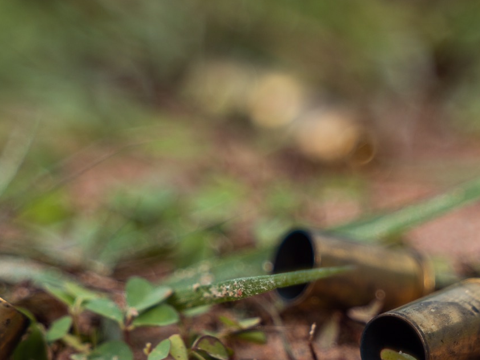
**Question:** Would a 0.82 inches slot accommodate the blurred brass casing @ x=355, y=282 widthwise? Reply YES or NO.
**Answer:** YES

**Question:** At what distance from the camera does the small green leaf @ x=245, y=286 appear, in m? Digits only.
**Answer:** 0.105

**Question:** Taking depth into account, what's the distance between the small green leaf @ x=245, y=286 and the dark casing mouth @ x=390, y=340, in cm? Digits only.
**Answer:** 1.9

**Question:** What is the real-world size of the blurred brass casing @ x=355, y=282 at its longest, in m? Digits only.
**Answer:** 0.021

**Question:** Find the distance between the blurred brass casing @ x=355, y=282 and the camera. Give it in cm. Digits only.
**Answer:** 11.4

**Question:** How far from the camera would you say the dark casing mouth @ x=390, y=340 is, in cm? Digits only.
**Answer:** 10.8

